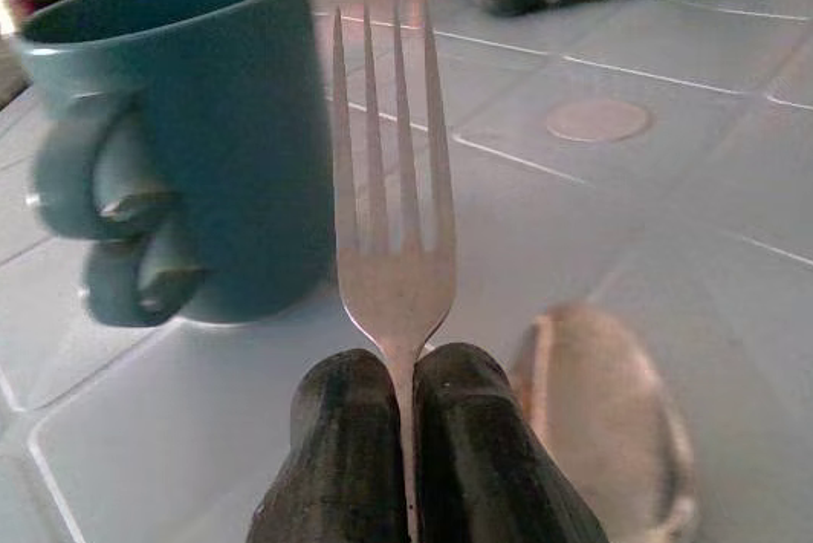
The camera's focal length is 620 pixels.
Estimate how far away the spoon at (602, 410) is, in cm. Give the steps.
True size ≈ 5.5 cm
Opposite edges: (540, 316), (689, 542)
Apparent size = √((689 - 540)² + (542 - 316)²) = 271 px
Distance from the camera = focal length · true size / apparent size = 620 · 5.5 / 271 = 12.6 cm
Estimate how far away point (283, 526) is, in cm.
6.3
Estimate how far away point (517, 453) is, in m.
0.067
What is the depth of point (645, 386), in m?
0.135
